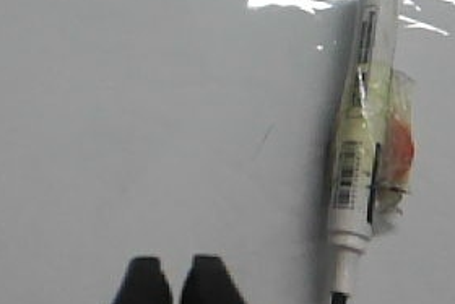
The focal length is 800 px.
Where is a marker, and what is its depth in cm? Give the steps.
Position in the image: (366, 86)
Opposite edges: (336, 126), (385, 133)
Size in the image = sqrt((385 - 336)^2 + (133 - 126)^2) = 49 px
Actual size ≈ 1.6 cm
Depth = focal length * actual size / size in the image = 800 * 1.6 / 49 = 26.1 cm
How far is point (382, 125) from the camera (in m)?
0.279
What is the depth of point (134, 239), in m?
0.286
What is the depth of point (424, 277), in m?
0.280
